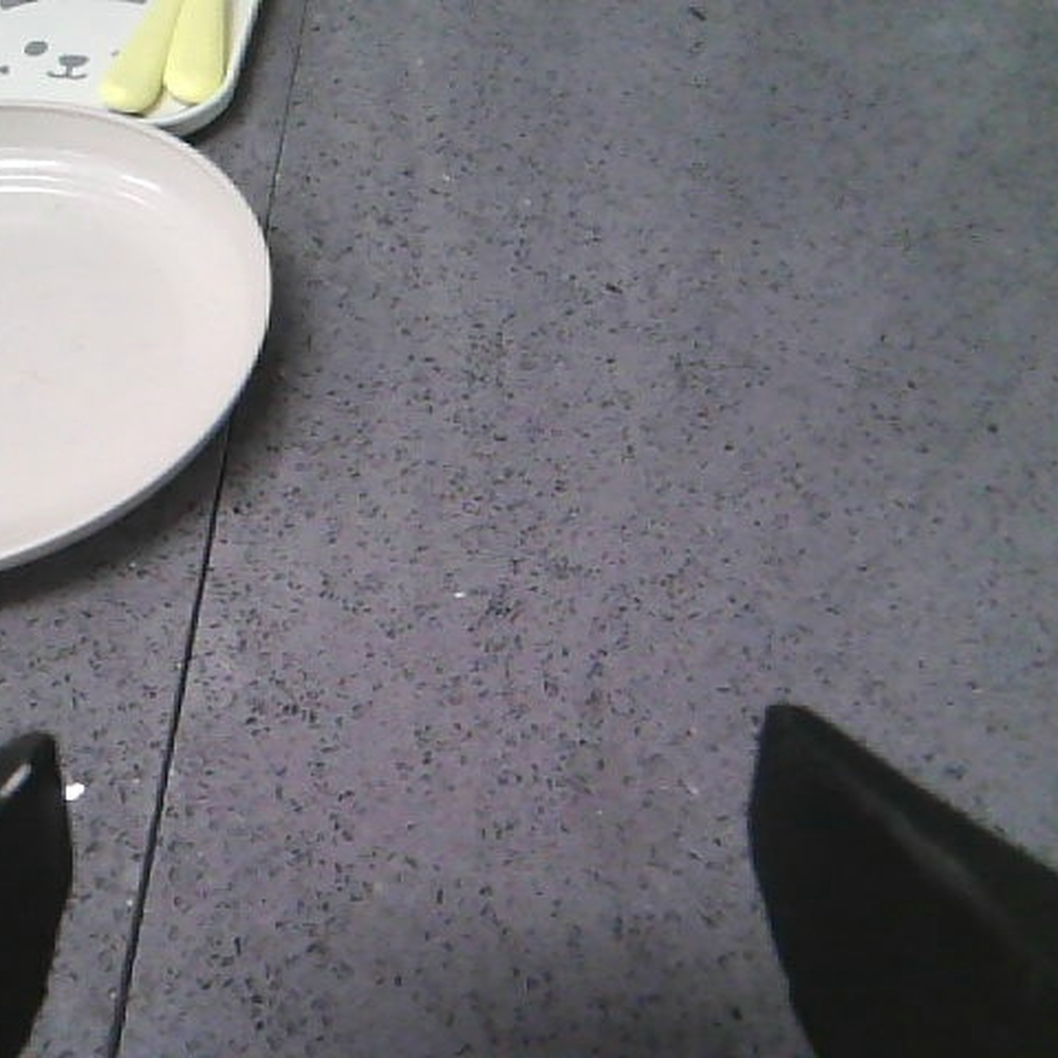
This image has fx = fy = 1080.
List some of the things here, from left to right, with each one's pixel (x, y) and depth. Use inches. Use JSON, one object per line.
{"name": "yellow utensil", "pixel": [133, 82], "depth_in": 16.4}
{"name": "yellow utensil", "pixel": [197, 54], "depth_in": 16.5}

